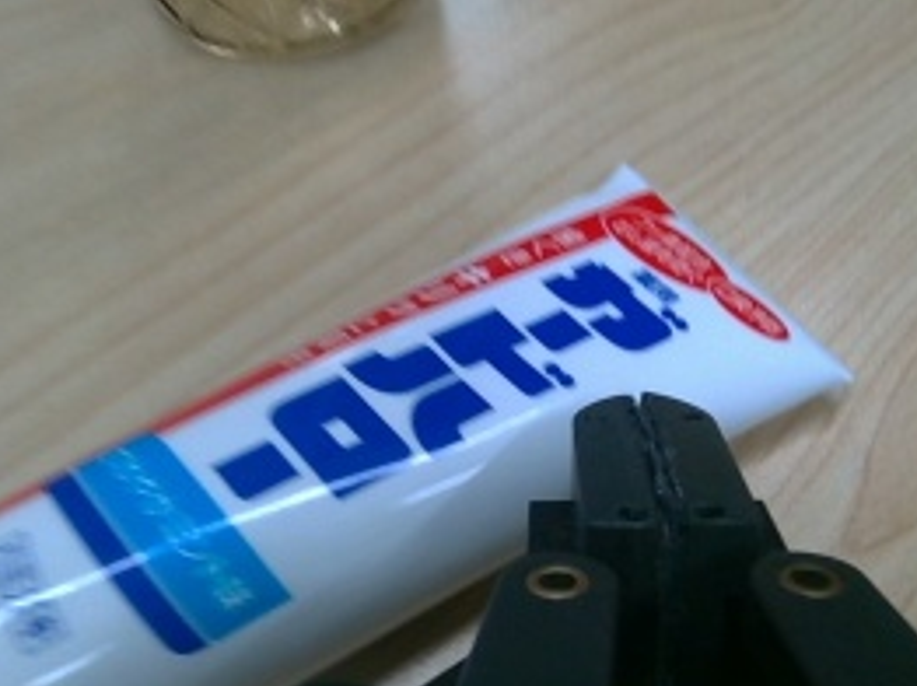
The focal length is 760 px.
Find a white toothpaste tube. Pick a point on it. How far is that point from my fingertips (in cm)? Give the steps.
Where the fingertips would meet: at (621, 467), depth ≈ 11.4 cm
White toothpaste tube: at (155, 586), depth ≈ 9.3 cm
Ahead = object depth − fingertip depth = 9.3 − 11.4 = -2.1 cm
Right of the fingertips ≈ -5.9 cm
Down from the fingertips ≈ 1.3 cm
Distance = √(ahead² + right² + down²) = √((-2.1)² + (-5.9)² + 1.3²) = 6.4 cm
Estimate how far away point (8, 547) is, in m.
0.093
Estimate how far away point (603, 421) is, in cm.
9.3
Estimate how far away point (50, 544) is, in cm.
9.3
